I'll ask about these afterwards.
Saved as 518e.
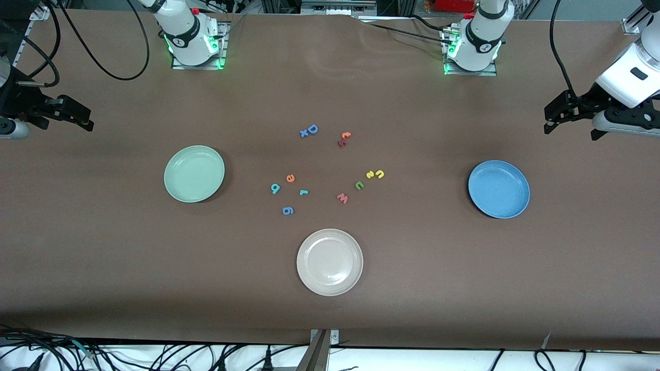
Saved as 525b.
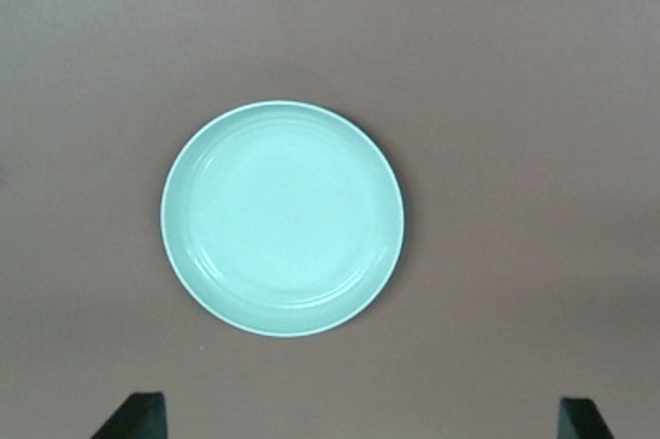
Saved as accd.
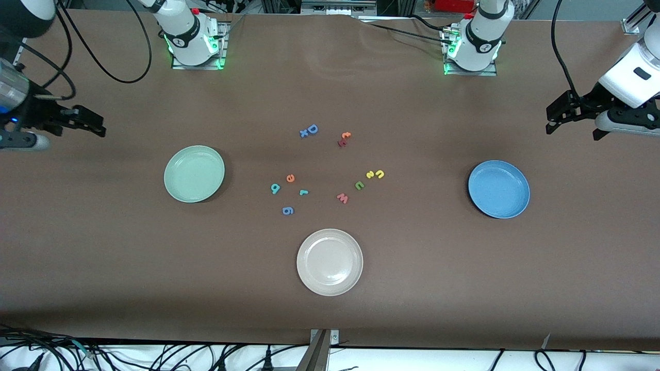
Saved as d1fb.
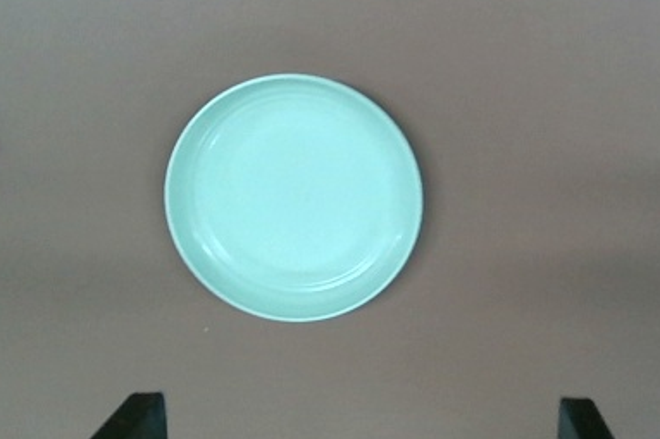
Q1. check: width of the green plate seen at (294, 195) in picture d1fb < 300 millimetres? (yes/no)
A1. Yes.

